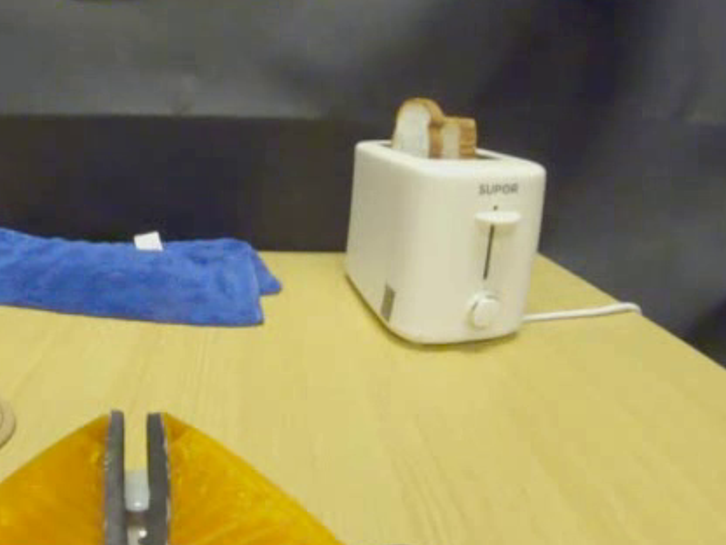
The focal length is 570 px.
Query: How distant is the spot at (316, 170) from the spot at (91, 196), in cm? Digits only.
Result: 29.8
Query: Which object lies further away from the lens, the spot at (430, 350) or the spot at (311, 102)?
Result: spot at (311, 102)
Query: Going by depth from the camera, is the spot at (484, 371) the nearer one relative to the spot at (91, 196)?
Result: Yes
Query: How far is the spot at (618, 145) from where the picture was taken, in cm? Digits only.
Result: 67.6
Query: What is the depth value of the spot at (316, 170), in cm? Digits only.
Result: 67.8
